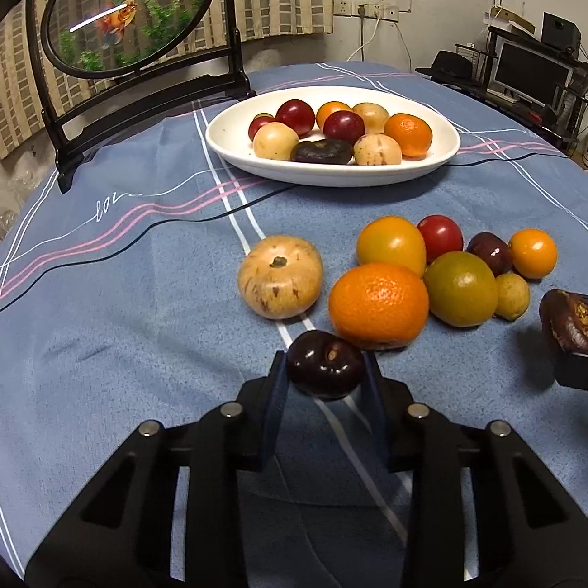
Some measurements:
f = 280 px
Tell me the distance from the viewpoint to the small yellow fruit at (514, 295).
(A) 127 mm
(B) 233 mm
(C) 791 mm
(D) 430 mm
(A) 127 mm

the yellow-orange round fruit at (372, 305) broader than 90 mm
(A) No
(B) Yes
(A) No

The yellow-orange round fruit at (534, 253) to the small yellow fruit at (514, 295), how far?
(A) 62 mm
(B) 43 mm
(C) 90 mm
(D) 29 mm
(B) 43 mm

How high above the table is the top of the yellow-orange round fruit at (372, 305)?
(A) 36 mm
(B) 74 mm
(A) 36 mm

